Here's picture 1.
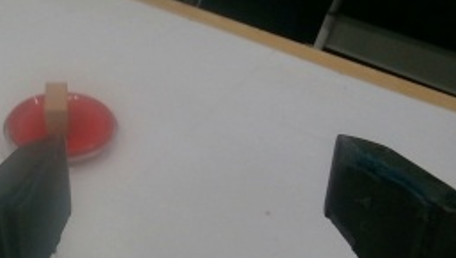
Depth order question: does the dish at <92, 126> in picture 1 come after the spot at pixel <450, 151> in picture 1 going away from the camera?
no
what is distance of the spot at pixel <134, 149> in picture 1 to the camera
0.279 metres
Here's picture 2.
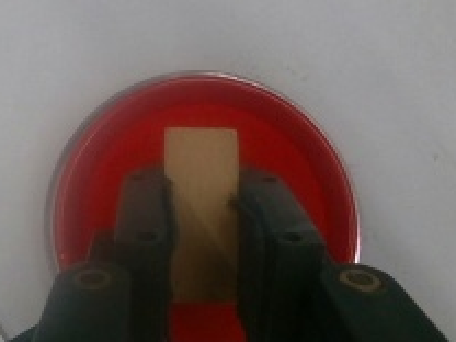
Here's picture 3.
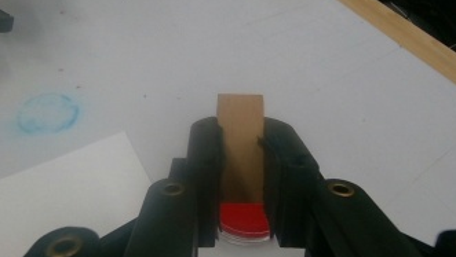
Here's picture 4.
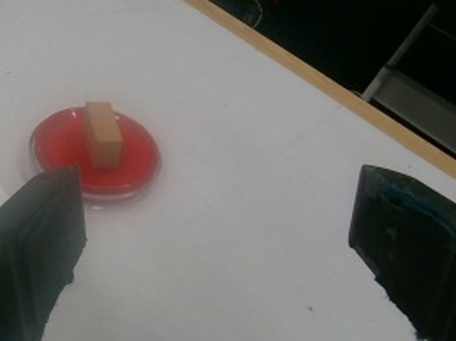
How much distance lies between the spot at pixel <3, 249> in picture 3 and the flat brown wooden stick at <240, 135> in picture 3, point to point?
0.186 metres
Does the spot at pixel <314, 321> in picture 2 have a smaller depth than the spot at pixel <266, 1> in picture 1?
yes
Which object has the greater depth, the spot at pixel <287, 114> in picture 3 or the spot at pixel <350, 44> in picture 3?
the spot at pixel <350, 44> in picture 3
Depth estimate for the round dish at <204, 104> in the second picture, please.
0.126 metres
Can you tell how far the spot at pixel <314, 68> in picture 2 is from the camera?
0.149 metres
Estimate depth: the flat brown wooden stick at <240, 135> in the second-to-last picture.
0.099 metres
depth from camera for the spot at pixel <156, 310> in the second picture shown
0.077 metres
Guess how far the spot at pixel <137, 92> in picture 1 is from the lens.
0.343 metres
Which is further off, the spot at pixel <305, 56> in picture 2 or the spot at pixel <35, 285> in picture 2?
the spot at pixel <305, 56> in picture 2
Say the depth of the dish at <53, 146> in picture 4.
0.217 metres
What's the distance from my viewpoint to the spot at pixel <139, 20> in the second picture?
0.140 metres
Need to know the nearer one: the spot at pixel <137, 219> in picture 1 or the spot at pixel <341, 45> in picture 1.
the spot at pixel <137, 219> in picture 1
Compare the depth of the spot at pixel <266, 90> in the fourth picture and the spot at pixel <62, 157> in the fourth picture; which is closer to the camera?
the spot at pixel <62, 157> in the fourth picture
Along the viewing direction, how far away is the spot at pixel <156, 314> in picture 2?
0.077 metres
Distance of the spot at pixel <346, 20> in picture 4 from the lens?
1.738 metres
